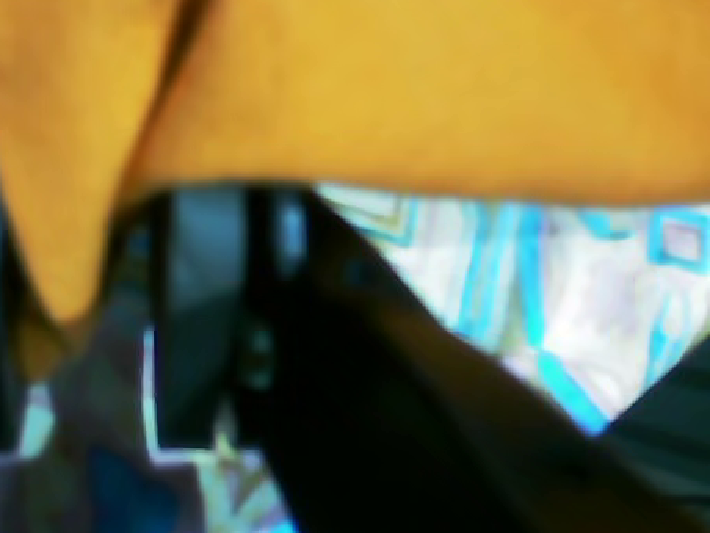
Q1. Say the depth of point (511, 422).
1) 5 in
2) 9 in
3) 3 in
A1. 3

Q2. Estimate the real-world distance between point (32, 482) and point (511, 422).
1) 10 in
2) 3 in
3) 6 in
4) 19 in
A2. 2

Q3. What's the depth to point (7, 87)?
1) 1 in
2) 4 in
3) 2 in
4) 3 in
A3. 2

Q4. Next, the distance between point (7, 87) and point (140, 430). I need it in inches.
A4. 2 in

Q5. How much is the distance from point (289, 235) to point (474, 323)? I need it in inches.
A5. 3 in

Q6. Distance of point (474, 323) from the lens?
1) 12 in
2) 6 in
3) 40 in
4) 22 in
A6. 2

Q7. What's the depth of point (289, 235) in this frame?
1) 8 in
2) 4 in
A7. 2

Q8. Is the separation between point (704, 466) and the camera under 21 in?
1) No
2) Yes
A8. 2

